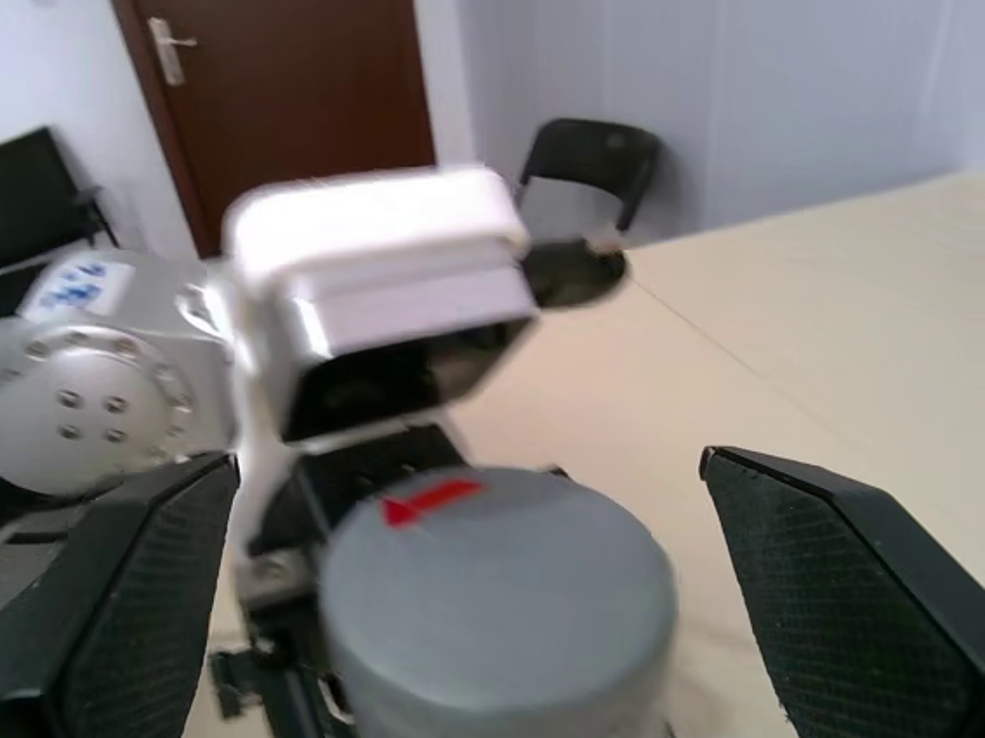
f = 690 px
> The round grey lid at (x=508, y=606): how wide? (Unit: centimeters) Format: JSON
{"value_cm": 4.6}
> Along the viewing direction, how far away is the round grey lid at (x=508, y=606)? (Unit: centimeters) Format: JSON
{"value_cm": 8.6}
